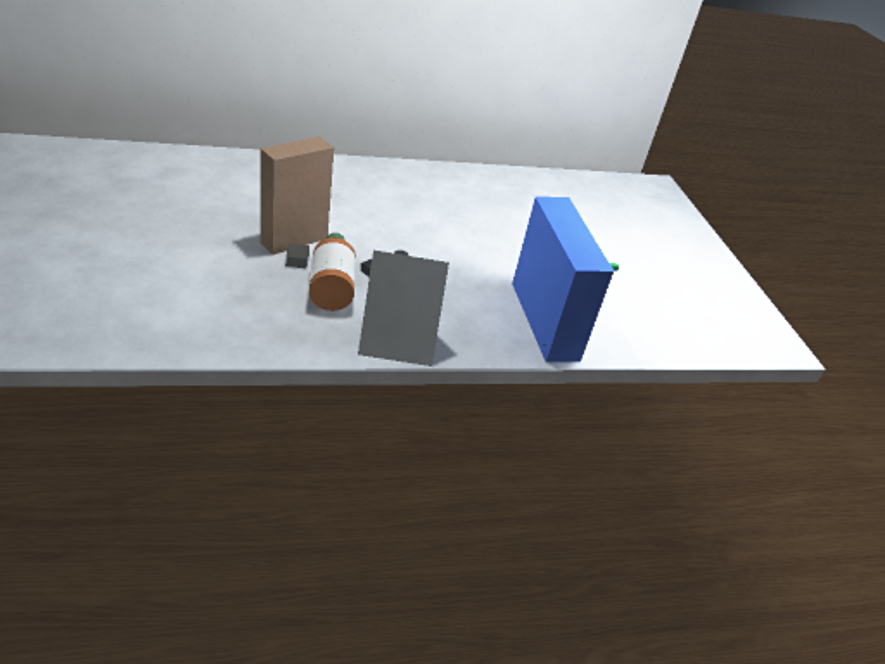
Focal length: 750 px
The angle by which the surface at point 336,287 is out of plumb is 0 degrees.
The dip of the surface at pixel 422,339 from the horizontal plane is 60 degrees.
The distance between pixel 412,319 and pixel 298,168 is 29.6 cm.
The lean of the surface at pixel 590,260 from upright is 90 degrees.
